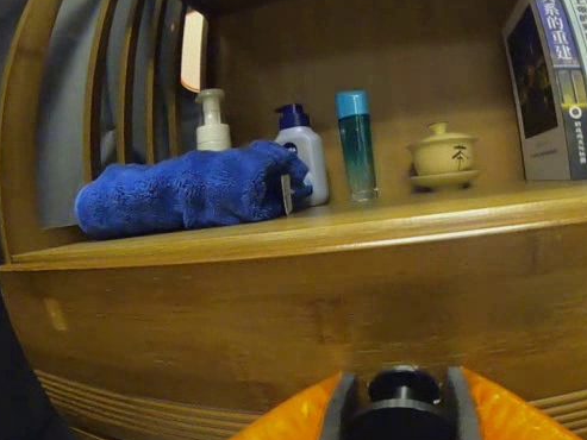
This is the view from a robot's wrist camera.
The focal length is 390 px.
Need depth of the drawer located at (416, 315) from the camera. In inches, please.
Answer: 5.7 inches
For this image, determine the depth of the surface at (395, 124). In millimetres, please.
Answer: 512 millimetres
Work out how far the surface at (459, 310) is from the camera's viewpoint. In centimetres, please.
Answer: 14.0 centimetres
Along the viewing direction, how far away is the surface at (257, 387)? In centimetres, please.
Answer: 17.3 centimetres
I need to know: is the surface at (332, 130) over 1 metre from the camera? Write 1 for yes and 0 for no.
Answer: 0
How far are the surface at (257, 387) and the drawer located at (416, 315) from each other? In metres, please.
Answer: 0.088 metres
